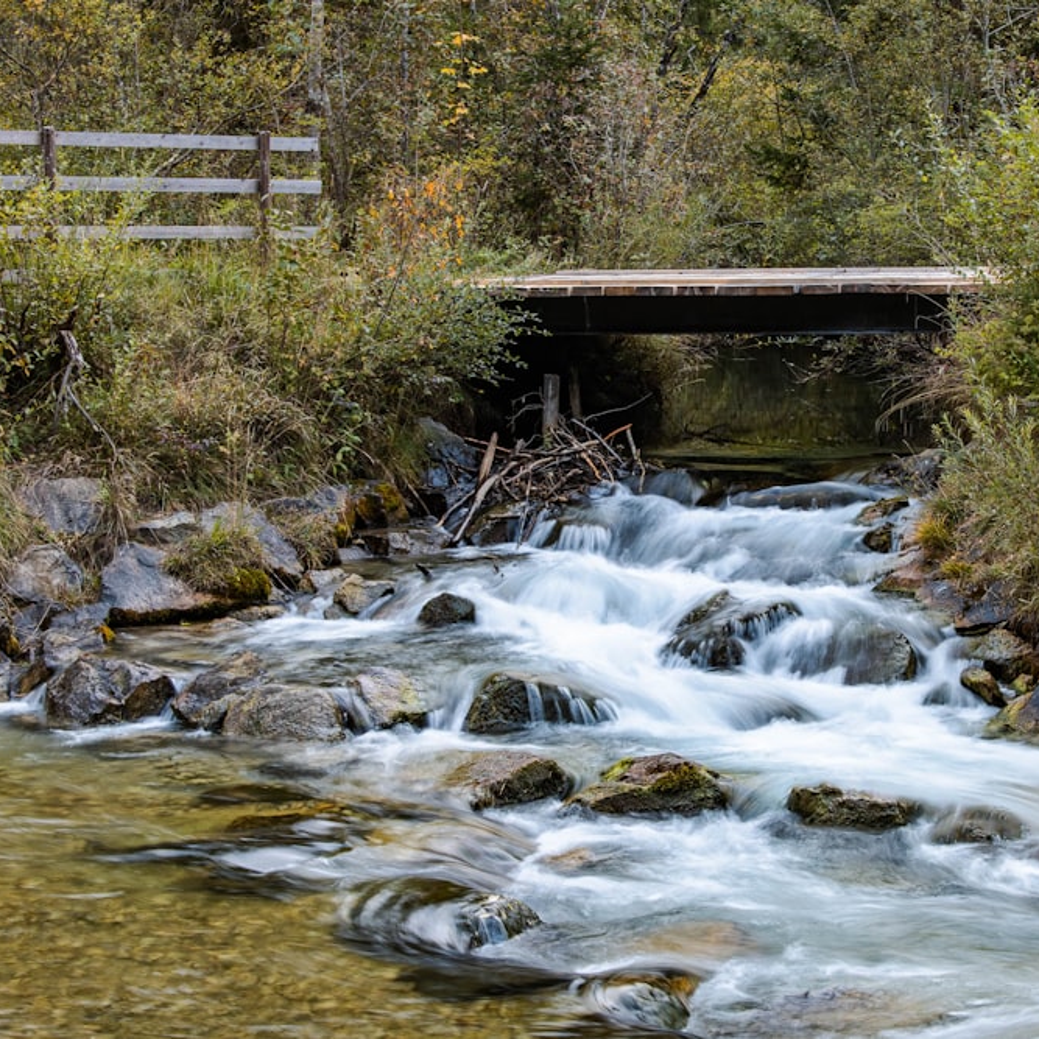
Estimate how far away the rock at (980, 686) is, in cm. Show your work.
Endpoints: (962, 671), (1006, 703)
Real span ≈ 36.7 cm
Span in pixels = √((1006 - 962)² + (703 - 671)²) = 54 px
Focal length ≈ 1470 px
Distance = focal length · real span / span in pixels = 1470 · 36.7 / 54 = 999.1 cm
